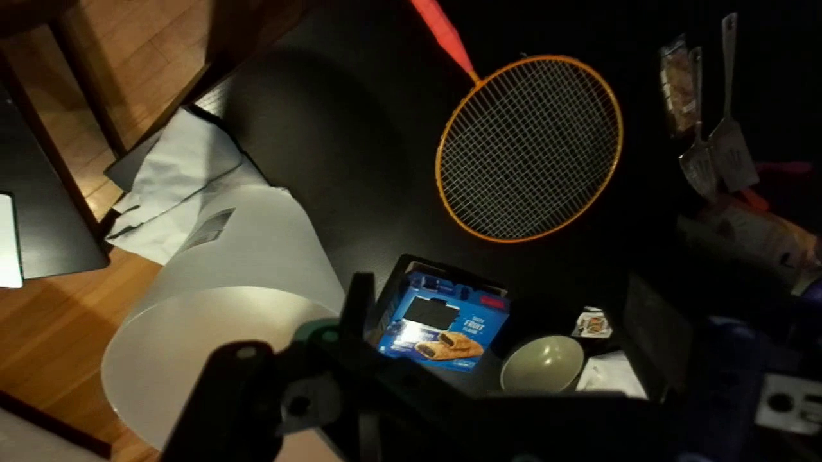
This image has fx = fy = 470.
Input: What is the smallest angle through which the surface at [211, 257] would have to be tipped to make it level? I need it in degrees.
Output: 79
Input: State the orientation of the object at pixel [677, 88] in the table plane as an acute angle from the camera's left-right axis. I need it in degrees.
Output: 66
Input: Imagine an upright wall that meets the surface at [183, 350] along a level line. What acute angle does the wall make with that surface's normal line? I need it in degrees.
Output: 11
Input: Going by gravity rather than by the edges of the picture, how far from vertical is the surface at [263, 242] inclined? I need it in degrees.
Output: 12
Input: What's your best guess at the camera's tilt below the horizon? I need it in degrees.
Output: 58
